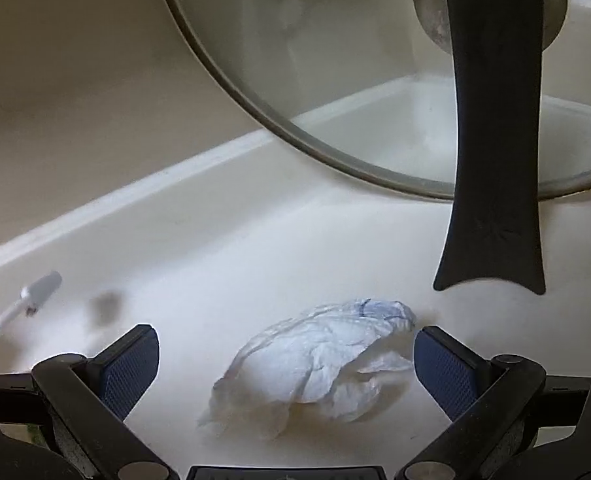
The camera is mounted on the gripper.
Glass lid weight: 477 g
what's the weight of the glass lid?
The glass lid weighs 477 g.

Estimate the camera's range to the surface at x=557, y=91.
0.298 meters, roughly.

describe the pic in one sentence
A gripper's two padded fingers are open around a crumpled white tissue on a white surface, with a glass lid and a black flared handle-like piece above and a white-tipped stick at the left edge.

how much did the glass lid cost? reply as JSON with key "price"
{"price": "can't tell from the photo"}

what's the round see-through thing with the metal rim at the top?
It looks like a glass pan lid with a metal rim.

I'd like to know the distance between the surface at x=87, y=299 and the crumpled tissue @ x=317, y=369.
Looks like 0.166 meters.

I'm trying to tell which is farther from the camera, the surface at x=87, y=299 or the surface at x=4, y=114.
The more distant is the surface at x=87, y=299.

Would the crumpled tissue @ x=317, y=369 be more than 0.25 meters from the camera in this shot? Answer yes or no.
No

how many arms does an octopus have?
An octopus has eight arms.

